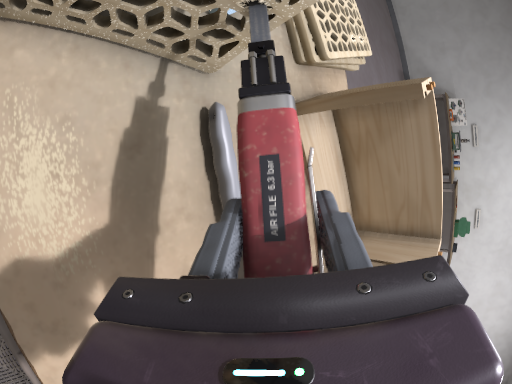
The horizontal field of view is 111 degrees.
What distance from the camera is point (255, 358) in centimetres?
4.9

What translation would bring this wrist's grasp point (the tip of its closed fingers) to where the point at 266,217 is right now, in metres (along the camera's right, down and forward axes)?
(-0.010, 0.003, -0.027)

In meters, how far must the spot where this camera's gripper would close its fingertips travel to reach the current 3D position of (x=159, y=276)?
0.16

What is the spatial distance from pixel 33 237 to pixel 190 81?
0.22 meters

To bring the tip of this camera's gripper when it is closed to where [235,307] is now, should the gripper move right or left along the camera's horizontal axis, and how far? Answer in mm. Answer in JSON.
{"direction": "left", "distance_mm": 20}

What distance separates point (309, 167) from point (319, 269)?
5.8 centimetres

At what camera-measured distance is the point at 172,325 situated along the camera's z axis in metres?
0.06

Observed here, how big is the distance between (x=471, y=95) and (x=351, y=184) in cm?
430.4

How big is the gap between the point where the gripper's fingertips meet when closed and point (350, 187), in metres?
0.37

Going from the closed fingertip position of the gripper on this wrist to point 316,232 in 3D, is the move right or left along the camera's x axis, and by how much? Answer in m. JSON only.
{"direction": "right", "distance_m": 0.018}

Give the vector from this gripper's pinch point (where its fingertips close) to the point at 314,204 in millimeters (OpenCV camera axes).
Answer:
(18, -3, -18)

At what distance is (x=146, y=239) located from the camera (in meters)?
0.24

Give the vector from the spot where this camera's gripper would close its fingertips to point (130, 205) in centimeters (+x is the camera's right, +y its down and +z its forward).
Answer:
(-13.1, 0.2, 6.4)

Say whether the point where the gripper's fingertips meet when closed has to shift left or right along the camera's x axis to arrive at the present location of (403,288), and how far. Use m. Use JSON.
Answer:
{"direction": "right", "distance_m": 0.025}

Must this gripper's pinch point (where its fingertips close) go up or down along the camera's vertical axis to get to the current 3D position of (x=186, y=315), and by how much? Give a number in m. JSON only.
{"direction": "down", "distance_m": 0.023}

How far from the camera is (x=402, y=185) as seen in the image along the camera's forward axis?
0.42 metres

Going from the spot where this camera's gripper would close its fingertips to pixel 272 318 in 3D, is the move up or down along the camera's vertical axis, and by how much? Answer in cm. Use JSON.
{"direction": "down", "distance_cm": 2.1}

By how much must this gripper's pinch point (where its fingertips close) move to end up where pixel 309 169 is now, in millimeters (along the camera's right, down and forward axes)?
(16, -23, -14)

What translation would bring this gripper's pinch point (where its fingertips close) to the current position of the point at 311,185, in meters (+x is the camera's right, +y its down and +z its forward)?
(0.016, -0.014, -0.016)

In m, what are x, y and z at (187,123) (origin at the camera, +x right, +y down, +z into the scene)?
(-0.072, -0.072, 0.266)
